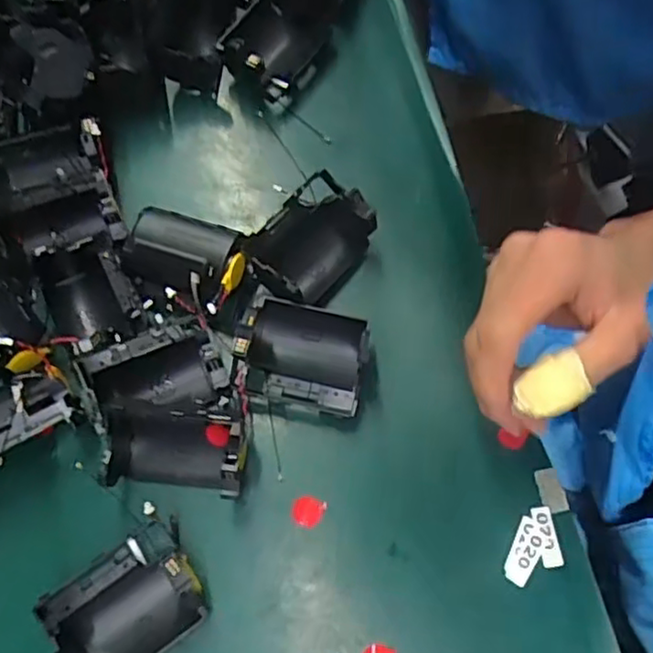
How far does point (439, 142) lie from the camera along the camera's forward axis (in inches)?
17.81

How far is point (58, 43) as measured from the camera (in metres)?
0.39

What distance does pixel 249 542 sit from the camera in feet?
1.18

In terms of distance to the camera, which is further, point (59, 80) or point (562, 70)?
point (562, 70)

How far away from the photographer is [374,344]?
0.40 m

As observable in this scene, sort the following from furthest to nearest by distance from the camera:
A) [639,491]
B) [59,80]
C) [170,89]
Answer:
1. [170,89]
2. [59,80]
3. [639,491]

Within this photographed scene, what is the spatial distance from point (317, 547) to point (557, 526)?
12.8 centimetres

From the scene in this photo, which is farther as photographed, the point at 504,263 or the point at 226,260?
the point at 226,260

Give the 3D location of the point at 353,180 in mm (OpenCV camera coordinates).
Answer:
(18, -96, 445)

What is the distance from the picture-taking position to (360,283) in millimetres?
415

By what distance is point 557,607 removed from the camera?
0.34 metres

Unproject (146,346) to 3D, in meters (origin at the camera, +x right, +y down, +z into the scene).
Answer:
(-0.097, 0.011, 0.364)

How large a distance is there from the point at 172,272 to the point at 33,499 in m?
0.15

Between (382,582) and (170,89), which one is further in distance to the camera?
(170,89)

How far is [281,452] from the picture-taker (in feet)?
1.23

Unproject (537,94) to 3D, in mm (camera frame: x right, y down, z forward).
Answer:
(200, -220, 640)

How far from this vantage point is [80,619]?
333mm

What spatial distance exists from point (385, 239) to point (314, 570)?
0.660 ft

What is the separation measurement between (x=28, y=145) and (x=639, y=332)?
383 mm

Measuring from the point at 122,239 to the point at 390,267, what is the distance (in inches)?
6.39

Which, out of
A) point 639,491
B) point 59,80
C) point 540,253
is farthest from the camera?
point 59,80

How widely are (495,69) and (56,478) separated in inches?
22.30

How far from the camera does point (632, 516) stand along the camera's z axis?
336 mm
